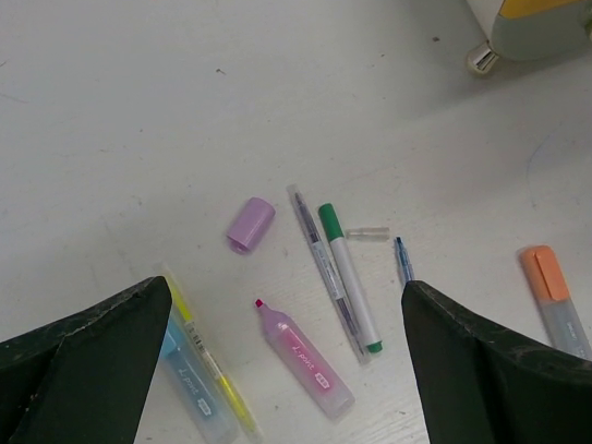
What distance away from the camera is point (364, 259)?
34.7 cm

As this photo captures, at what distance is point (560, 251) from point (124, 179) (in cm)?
37.2

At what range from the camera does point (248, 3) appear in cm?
42.0

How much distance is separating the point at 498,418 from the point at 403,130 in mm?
333

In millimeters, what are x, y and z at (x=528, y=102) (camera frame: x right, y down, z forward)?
(214, -110, 395)

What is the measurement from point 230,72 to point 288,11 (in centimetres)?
8.7

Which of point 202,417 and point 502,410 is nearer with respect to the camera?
point 502,410

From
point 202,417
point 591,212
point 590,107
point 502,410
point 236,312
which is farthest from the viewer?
point 590,107

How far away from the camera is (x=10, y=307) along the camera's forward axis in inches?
12.98

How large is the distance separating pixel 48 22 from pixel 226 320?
12.92 inches

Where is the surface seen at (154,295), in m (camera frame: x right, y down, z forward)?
(-0.046, 0.024, 0.138)

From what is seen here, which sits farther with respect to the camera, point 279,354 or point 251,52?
point 251,52

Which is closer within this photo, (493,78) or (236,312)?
(236,312)

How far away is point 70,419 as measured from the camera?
87 millimetres

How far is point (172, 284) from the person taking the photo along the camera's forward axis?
0.337m

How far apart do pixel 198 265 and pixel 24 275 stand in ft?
0.454

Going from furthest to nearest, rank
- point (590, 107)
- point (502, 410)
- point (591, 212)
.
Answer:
point (590, 107) > point (591, 212) > point (502, 410)

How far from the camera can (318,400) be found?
1.007ft

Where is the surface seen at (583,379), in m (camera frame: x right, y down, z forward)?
(0.043, 0.024, 0.062)

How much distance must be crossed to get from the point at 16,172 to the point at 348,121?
288 millimetres

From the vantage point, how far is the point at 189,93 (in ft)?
1.276

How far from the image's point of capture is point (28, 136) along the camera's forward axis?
0.373 meters

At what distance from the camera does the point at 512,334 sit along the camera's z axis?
9.3 cm
